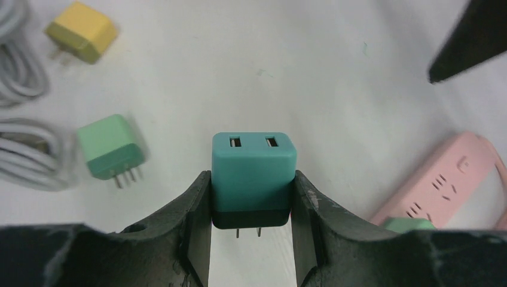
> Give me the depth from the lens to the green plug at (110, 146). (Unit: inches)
Roughly 8.4 in.
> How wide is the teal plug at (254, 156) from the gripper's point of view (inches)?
That'd be about 1.5 in.
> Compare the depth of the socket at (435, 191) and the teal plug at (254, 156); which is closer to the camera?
It looks like the teal plug is nearer.
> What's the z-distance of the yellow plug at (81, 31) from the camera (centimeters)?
Around 23.8 cm.
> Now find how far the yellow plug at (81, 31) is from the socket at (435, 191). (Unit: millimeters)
Close to 368 mm.
